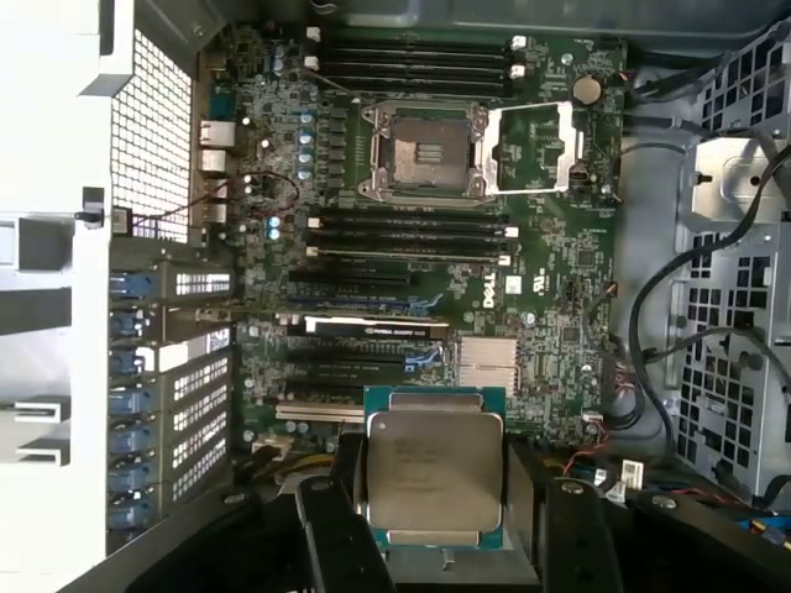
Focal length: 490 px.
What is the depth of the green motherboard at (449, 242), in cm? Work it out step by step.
True size ≈ 29.1 cm
Edges: (227, 238), (613, 245)
Size in pixels = √((613 − 227)² + (245 − 238)²) = 386 px
Depth = focal length × true size ÷ size in pixels = 490 × 29.1 ÷ 386 = 36.9 cm
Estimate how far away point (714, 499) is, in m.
0.314
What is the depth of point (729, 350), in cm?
32.6
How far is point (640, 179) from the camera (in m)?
0.381
